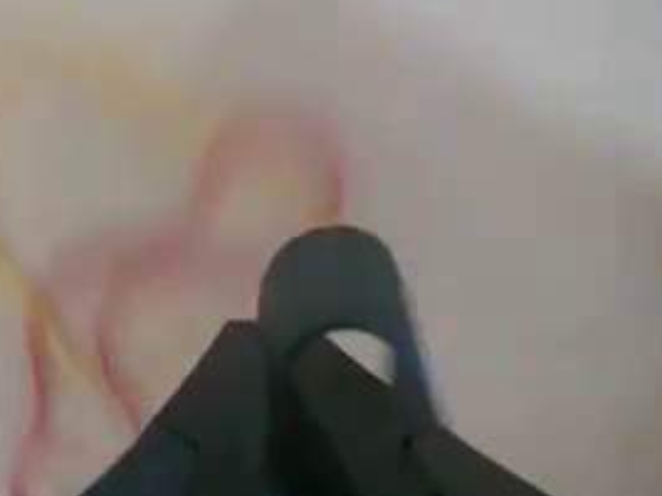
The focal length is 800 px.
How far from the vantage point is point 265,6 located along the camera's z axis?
0.19 meters

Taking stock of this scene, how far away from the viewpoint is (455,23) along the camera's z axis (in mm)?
205

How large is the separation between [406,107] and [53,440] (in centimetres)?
12.7

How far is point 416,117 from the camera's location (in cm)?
20.8

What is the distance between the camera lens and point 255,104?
0.653 ft

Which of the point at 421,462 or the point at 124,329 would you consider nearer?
the point at 421,462

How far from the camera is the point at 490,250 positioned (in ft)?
0.72

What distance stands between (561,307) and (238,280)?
8.7cm

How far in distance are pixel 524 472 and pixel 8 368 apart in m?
0.14

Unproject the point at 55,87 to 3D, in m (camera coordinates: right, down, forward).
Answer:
(-0.067, -0.039, 0.188)

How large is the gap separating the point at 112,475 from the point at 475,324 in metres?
0.17

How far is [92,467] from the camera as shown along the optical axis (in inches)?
8.33

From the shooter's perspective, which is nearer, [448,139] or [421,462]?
[421,462]

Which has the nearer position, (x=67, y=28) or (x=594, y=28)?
(x=67, y=28)

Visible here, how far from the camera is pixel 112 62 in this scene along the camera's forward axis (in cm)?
18.9

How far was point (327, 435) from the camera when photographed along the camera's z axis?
0.243 ft

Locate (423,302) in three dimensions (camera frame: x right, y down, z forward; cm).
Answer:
(2.3, 1.4, 22.0)
